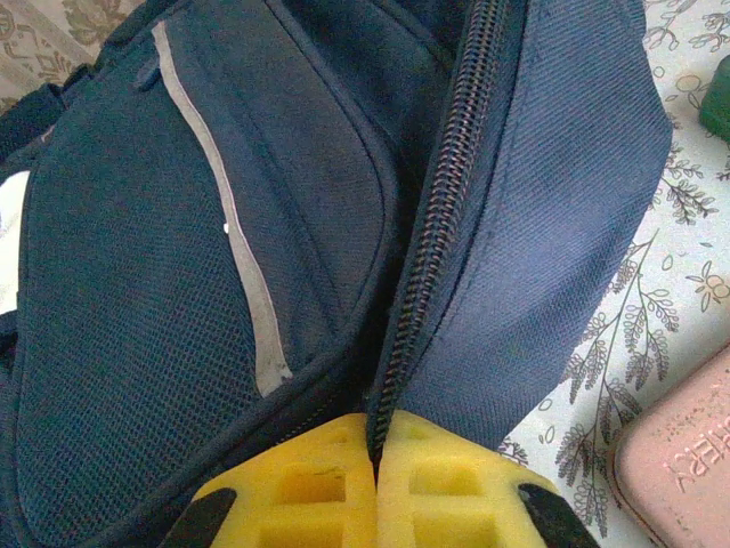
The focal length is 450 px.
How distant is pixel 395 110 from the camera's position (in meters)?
0.132

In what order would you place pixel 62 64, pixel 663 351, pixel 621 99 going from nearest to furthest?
pixel 621 99 → pixel 663 351 → pixel 62 64

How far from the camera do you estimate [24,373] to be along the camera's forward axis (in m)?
0.162

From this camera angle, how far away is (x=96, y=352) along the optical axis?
0.153 m

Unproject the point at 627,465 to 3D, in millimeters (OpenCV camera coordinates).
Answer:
(74, 54, 125)

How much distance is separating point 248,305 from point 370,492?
0.269 ft

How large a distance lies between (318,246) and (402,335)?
0.180ft

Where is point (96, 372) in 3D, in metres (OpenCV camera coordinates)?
(-0.092, 0.033, 0.149)

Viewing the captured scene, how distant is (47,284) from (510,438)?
19.4 centimetres

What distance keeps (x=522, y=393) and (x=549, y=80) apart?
3.15 inches

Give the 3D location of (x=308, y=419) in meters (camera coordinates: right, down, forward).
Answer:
(-0.015, 0.036, 0.110)

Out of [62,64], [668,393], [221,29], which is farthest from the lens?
[62,64]

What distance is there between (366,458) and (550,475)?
109 mm

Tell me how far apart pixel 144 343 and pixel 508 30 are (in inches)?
5.39

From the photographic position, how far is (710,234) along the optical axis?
16.3cm

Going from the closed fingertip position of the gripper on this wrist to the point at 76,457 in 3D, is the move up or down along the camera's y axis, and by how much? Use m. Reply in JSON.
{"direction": "down", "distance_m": 0.022}

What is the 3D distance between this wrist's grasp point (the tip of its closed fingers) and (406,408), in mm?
9

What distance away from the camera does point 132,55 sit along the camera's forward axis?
24.0cm

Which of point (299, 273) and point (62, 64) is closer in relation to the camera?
point (299, 273)

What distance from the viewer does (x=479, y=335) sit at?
0.101 meters

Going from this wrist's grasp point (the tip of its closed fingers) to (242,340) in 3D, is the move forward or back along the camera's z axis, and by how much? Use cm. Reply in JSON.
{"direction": "forward", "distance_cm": 3.6}

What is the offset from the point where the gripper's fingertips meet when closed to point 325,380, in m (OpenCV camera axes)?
(-0.012, -0.009, 0.014)

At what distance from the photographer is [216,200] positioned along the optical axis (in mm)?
156

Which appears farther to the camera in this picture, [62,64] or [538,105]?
[62,64]

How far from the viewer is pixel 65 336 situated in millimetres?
164

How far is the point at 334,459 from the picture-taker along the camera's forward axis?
72 mm

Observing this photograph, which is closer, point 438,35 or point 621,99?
point 621,99
